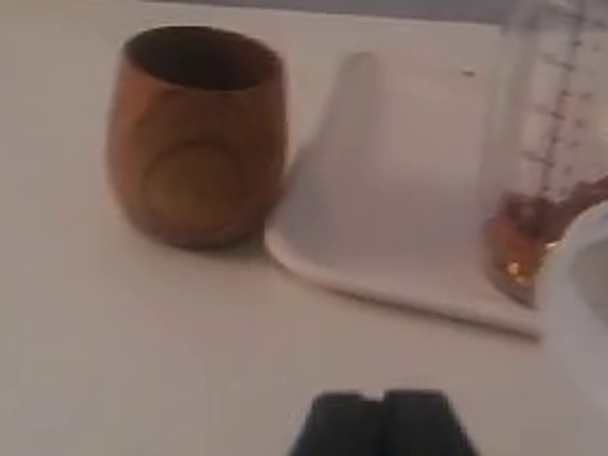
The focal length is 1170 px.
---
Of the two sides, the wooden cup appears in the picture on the left.
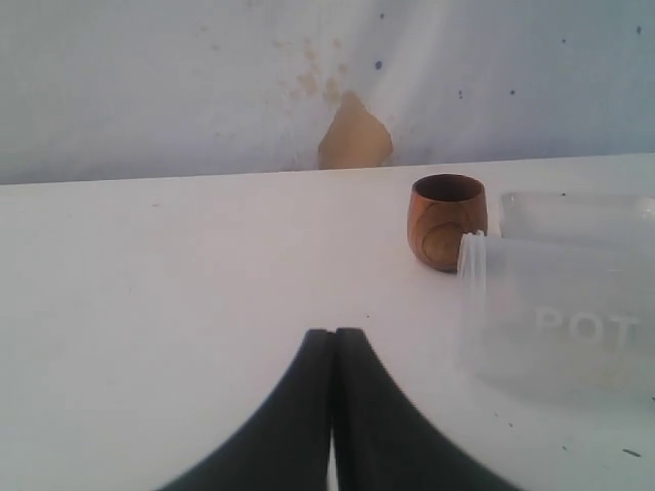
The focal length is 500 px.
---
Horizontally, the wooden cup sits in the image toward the right.
